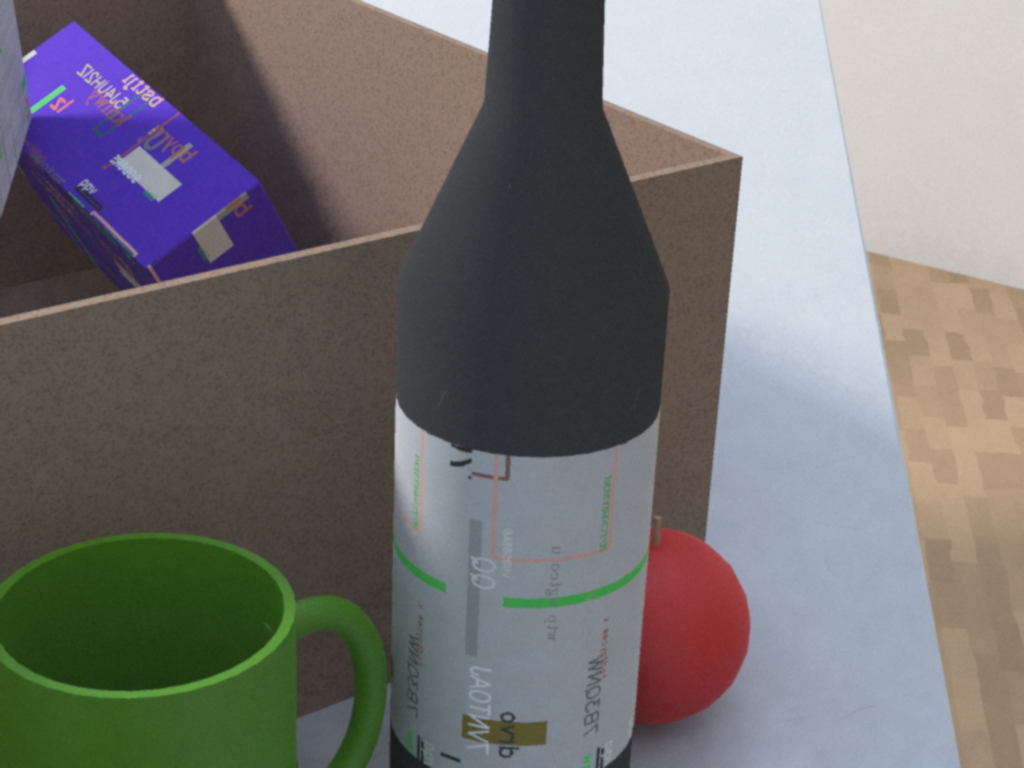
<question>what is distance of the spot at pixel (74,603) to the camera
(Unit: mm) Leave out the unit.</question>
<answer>552</answer>
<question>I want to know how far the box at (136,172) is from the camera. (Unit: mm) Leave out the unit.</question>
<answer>824</answer>
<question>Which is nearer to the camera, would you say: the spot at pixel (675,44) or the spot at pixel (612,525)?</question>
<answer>spot at pixel (612,525)</answer>
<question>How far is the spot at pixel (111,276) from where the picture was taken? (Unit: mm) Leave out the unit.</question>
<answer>915</answer>
